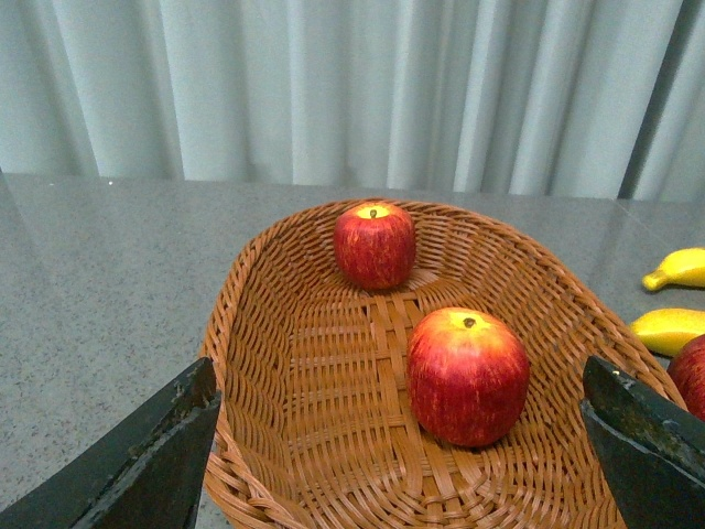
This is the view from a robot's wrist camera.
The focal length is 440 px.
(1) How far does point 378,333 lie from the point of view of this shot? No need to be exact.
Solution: about 33 centimetres
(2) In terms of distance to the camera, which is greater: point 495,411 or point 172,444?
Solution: point 495,411
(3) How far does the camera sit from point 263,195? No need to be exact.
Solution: about 61 centimetres
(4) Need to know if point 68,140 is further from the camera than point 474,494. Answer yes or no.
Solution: yes
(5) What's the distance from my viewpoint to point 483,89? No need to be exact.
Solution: about 58 centimetres
